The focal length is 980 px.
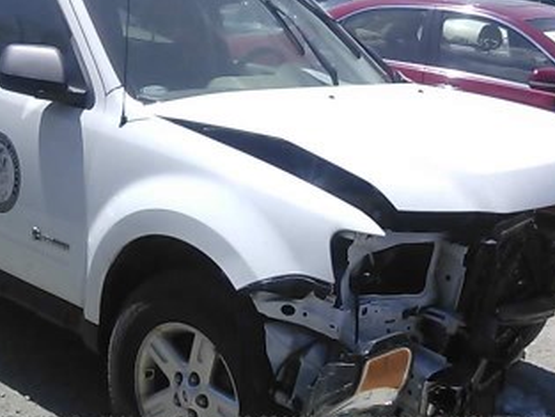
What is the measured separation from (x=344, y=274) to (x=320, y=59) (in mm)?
1710

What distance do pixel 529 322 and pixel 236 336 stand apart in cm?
104

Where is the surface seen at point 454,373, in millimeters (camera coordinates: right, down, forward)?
(570, 533, 3219)

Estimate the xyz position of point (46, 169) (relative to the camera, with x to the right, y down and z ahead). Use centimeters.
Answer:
(-91, -15, 384)

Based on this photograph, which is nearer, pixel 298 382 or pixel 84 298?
pixel 298 382

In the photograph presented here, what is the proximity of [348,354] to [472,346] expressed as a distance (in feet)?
1.75

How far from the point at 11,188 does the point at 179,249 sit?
99 centimetres

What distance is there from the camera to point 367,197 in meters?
2.99

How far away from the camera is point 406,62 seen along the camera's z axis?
7961 mm

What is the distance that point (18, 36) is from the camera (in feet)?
13.6

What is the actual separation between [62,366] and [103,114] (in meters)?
1.56

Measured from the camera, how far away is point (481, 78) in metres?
7.56

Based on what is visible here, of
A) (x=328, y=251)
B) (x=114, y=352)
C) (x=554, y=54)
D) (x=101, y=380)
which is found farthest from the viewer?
(x=554, y=54)

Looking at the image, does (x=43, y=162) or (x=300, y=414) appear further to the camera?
(x=43, y=162)

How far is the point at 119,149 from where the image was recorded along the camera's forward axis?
3.58 metres

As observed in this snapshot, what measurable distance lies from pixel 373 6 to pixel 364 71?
12.9 feet

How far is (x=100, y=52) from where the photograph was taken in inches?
149

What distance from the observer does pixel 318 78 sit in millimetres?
4314

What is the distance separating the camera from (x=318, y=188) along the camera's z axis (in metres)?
3.06

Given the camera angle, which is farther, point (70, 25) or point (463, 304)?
point (70, 25)

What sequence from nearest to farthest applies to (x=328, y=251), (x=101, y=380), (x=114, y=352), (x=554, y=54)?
(x=328, y=251), (x=114, y=352), (x=101, y=380), (x=554, y=54)

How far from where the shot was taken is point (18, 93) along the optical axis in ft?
12.7

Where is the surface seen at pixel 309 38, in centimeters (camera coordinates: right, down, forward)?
(15, -79, 458)
